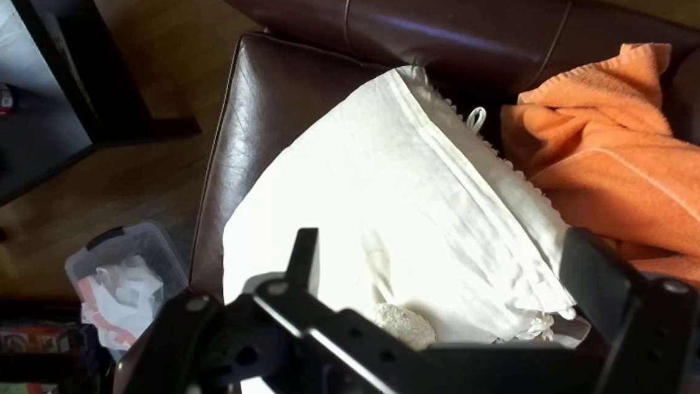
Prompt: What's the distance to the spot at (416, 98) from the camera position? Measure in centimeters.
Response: I'd estimate 62.9 cm.

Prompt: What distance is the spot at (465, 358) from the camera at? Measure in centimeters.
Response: The depth is 9.3 cm.

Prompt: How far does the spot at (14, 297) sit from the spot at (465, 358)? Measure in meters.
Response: About 1.955 m, straight-line.

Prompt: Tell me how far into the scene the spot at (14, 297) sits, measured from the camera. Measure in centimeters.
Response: Close to 159.6 cm.

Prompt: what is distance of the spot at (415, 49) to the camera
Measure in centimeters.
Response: Roughly 64.9 cm.

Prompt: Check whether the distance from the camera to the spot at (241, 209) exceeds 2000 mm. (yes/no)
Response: No.

